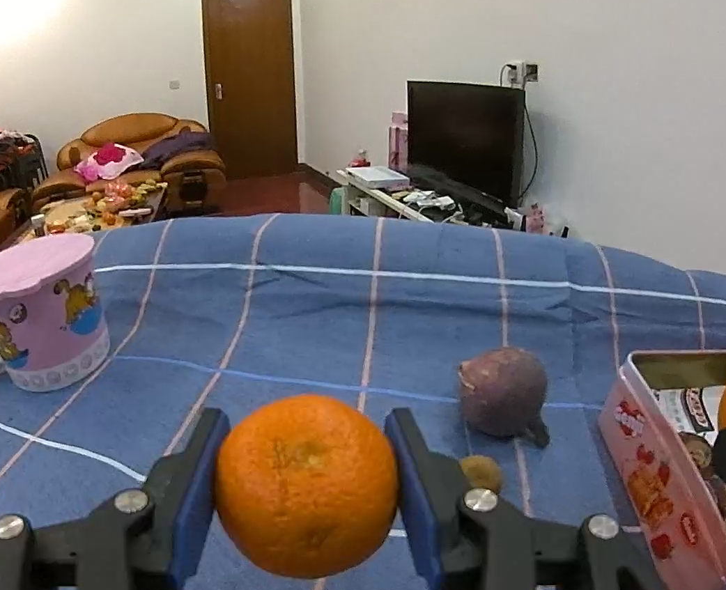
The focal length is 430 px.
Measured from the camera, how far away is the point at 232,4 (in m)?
3.338

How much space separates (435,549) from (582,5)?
5.357 ft

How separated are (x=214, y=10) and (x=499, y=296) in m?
4.351

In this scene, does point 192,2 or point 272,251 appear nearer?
point 272,251

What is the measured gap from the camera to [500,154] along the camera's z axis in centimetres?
148.7

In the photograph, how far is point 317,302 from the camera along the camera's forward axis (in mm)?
295

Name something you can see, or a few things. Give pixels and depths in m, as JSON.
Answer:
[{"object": "purple fruit", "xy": [503, 391], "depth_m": 0.199}, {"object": "orange", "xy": [308, 487], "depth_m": 0.082}, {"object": "blue checked cloth", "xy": [249, 324], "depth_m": 0.291}]

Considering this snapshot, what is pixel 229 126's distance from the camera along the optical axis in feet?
12.648

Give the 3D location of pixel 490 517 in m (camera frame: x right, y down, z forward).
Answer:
(0.026, 0.042, 0.071)

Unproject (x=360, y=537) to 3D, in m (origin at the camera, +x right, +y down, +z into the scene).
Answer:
(0.001, 0.052, 0.082)

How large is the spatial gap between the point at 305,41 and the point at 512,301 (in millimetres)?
4286

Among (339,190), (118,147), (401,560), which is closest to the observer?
(401,560)

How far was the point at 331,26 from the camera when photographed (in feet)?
9.898

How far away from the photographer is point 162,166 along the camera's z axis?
2.849 m

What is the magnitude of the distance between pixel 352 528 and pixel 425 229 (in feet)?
0.855

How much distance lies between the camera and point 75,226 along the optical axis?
1502 millimetres

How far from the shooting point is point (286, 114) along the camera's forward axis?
159.85 inches

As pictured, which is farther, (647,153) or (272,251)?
(647,153)
